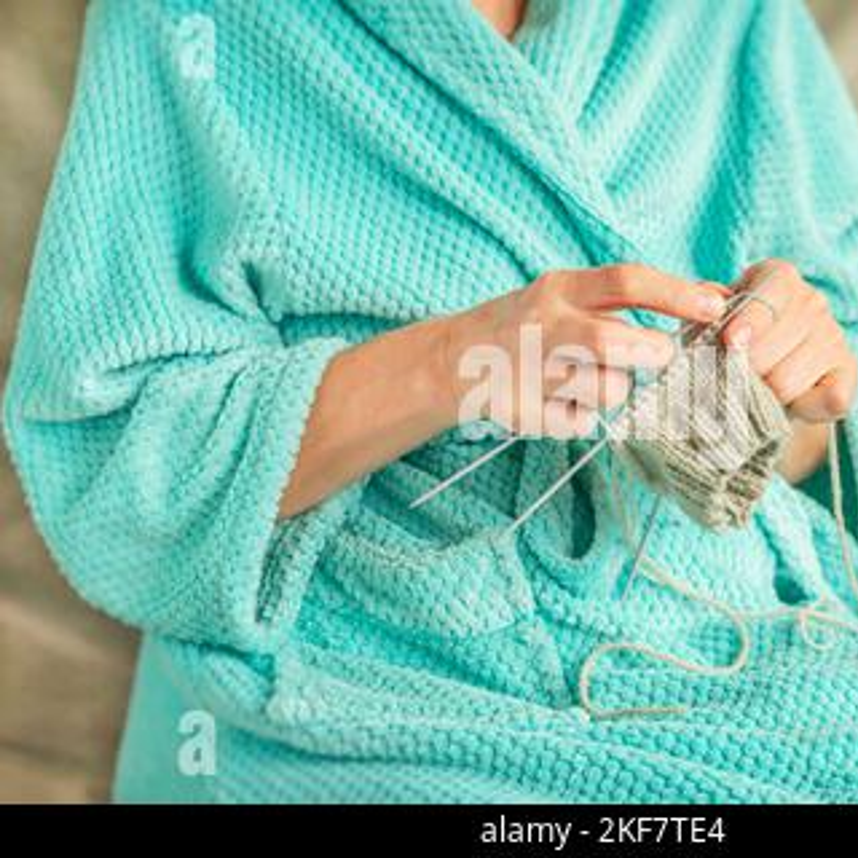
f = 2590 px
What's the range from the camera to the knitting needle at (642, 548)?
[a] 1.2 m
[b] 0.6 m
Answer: a
